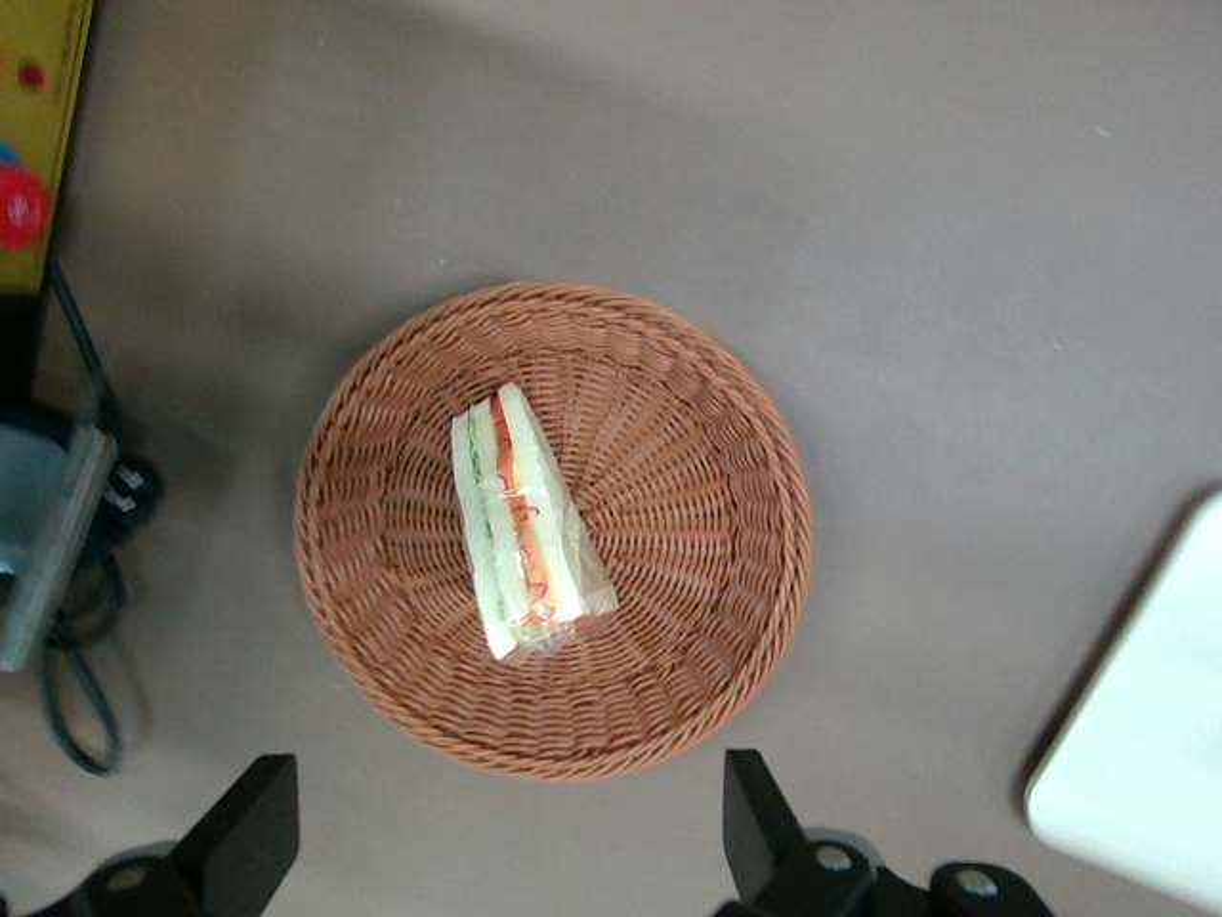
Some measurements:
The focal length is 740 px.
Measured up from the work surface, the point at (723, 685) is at 5.1 cm.
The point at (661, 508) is 1.6 cm above the work surface.
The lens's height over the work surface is 45.3 cm.
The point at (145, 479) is 2.0 cm above the work surface.
